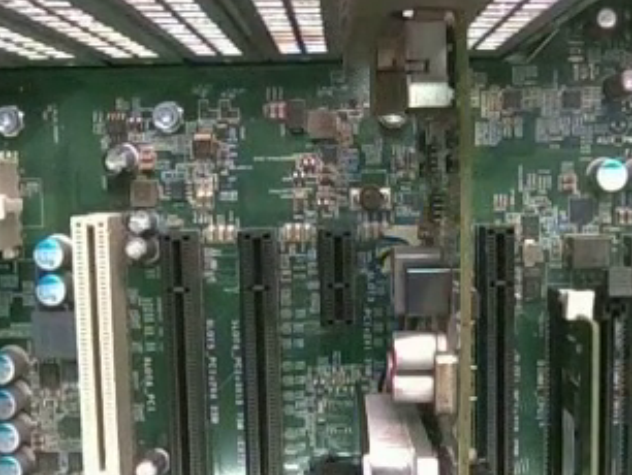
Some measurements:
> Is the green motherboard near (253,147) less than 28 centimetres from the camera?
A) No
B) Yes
B
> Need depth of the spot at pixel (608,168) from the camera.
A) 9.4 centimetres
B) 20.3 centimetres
B
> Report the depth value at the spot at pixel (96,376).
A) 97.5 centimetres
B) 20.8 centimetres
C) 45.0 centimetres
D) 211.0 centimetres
B
